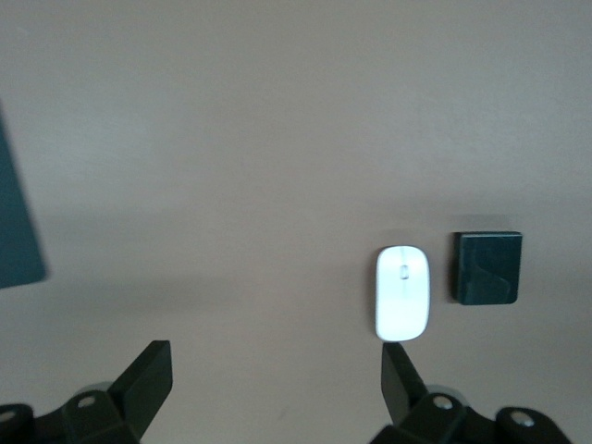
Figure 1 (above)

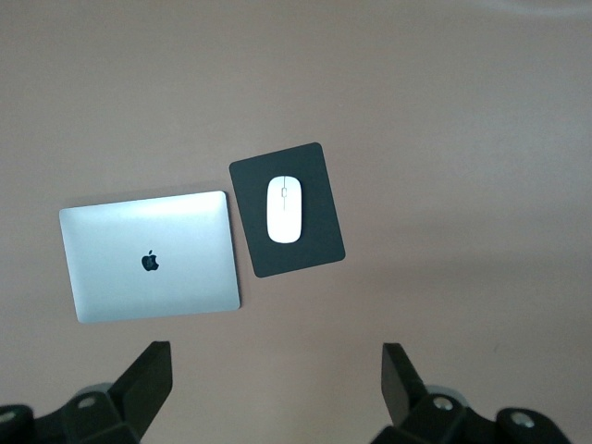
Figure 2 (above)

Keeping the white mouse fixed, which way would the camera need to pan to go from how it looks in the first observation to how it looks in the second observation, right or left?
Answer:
right
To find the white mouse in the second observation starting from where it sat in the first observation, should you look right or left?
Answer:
left
